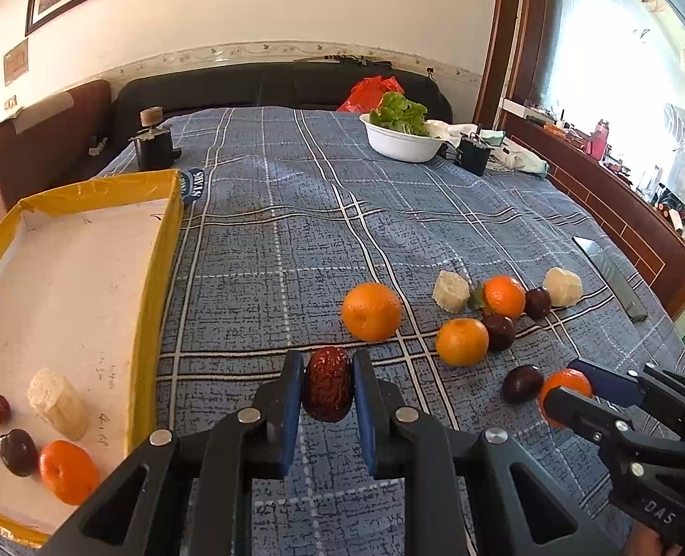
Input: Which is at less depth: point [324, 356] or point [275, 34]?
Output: point [324, 356]
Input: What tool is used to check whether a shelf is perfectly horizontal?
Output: A spirit level
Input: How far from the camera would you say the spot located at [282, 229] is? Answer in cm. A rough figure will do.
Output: 26
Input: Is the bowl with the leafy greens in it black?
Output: No, that bowl is white.
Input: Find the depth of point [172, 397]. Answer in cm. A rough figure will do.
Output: 14
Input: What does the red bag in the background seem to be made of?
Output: It seems to be made of thin plastic.
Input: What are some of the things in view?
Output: Orange fruits, banana pieces, a tray, a bowl of greens, a phone, grippers
